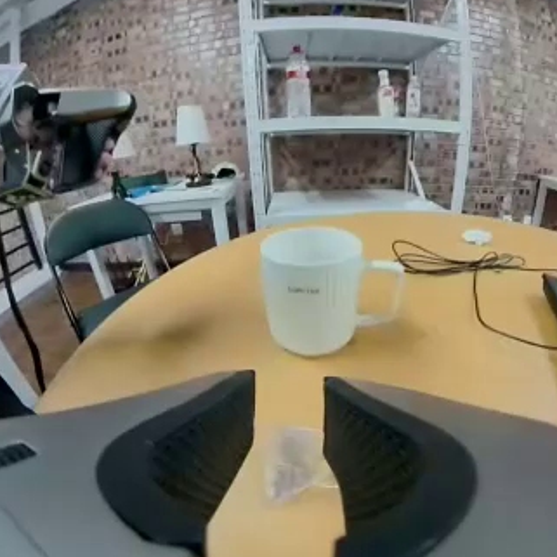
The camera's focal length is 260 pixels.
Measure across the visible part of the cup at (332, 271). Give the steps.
Real span ≈ 11.6 cm
Endpoints: (332, 228), (332, 353)
Span in the image = 353 - 228 = 125 px
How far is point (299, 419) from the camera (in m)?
0.170
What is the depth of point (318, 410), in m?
0.176
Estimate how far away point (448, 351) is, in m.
0.216
